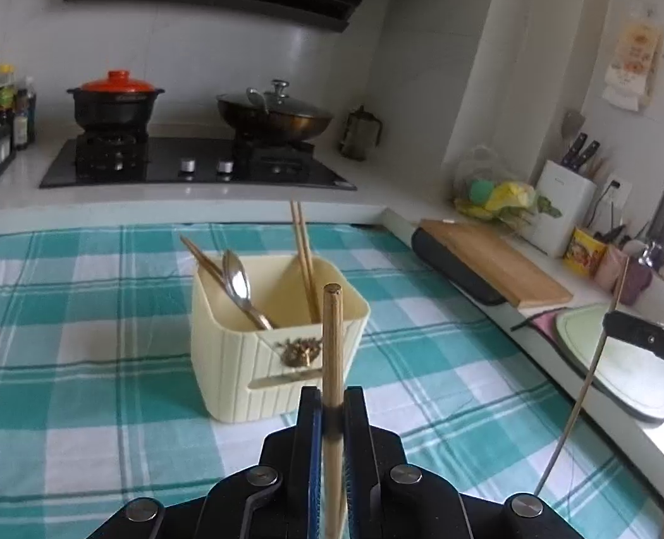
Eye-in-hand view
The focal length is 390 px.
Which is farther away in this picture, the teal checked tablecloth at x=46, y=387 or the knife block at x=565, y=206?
The knife block
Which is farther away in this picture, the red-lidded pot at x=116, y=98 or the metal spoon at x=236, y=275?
The red-lidded pot
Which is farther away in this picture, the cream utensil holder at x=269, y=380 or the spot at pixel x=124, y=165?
The spot at pixel x=124, y=165
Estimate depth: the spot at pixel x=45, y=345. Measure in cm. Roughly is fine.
38 centimeters
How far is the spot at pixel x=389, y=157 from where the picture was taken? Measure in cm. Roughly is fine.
127 centimeters
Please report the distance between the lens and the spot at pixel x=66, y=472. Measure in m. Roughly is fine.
0.26 meters
